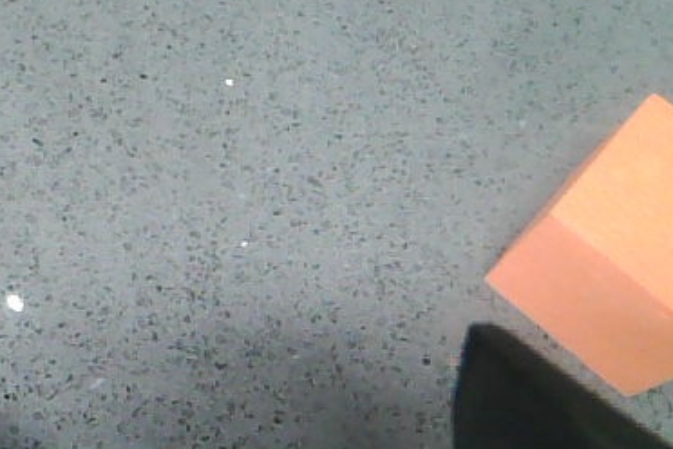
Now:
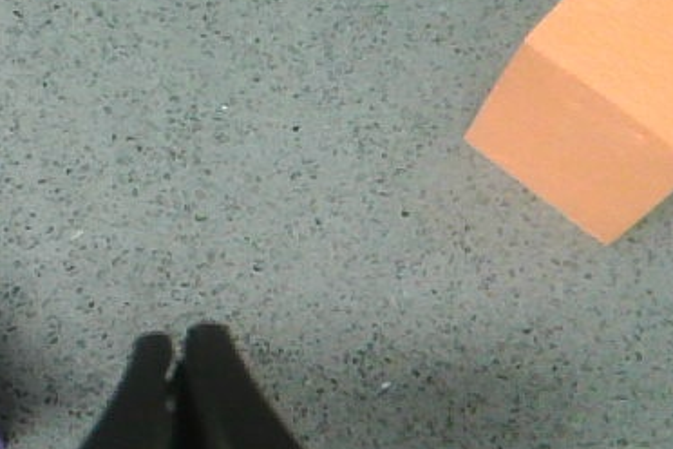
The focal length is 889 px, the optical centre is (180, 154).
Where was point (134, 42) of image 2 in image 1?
[154, 172]
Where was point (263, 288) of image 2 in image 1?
[283, 442]
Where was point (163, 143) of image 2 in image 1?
[183, 283]
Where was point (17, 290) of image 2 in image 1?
[37, 445]
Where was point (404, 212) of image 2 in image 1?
[425, 359]
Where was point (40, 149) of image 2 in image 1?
[60, 289]
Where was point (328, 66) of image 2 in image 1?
[348, 198]
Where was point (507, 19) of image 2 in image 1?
[527, 147]
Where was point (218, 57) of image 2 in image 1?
[237, 188]
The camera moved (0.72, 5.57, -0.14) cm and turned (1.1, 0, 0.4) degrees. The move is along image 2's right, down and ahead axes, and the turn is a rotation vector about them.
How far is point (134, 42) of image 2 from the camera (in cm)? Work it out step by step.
Match in image 1: (154, 172)
Lens distortion: small
Without the rotation = (154, 172) rotated by (-1.1, 0, -0.4) degrees = (154, 189)
Shift in y = 189 − 42 = 147 px
Pixels from centre = 189 − 154 = 35 px
Depth = (focal length × move down − pixels from centre × move ahead) ÷ shift = (889 × 5.57 − 35 × (-0.14)) ÷ 147 = (4951.73 − (-4.9)) ÷ 147 = 4956.63 ÷ 147 = 33.7 cm
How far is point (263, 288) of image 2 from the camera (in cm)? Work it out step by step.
Match in image 1: (283, 442)
Lens distortion: small
Without the rotation = (283, 442) rotated by (-1.1, 0, -0.4) degrees = (286, 460)
Shift in y = 460 − 288 = 172 px
Pixels from centre = 460 − 154 = 306 px
Depth = (focal length × move down − pixels from centre × move ahead) ÷ shift = (889 × 5.57 − 306 × (-0.14)) ÷ 172 = (4951.73 − (-42.84)) ÷ 172 = 4994.57 ÷ 172 = 29.0 cm
